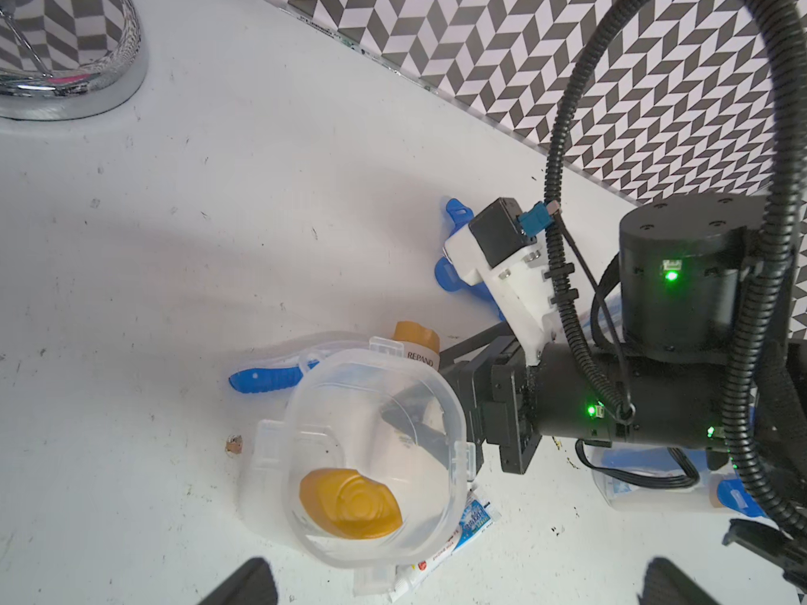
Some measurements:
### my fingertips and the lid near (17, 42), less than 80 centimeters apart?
yep

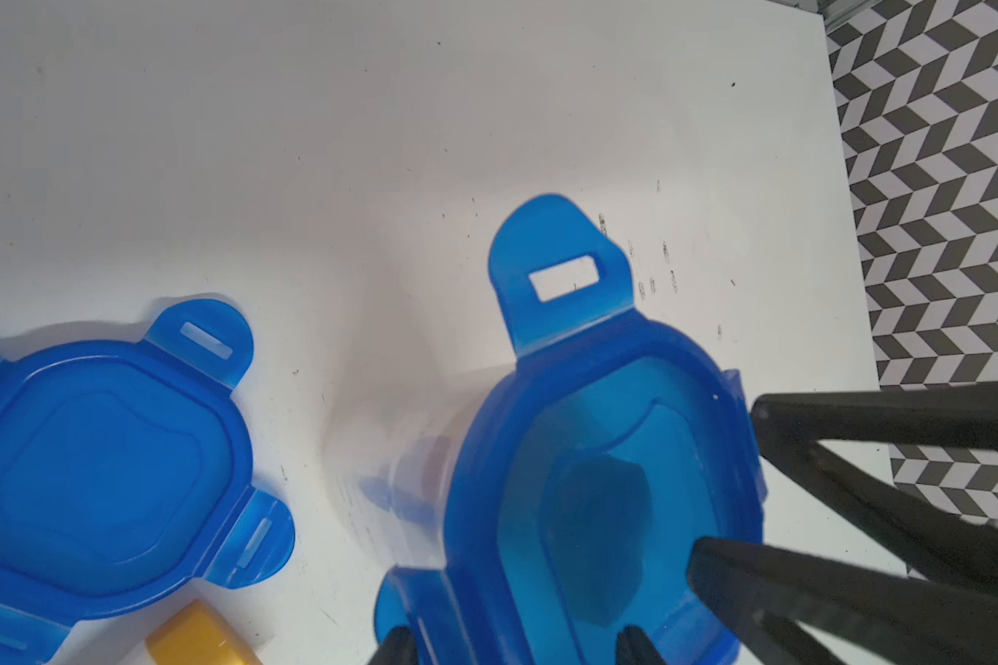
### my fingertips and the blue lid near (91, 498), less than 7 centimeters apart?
nope

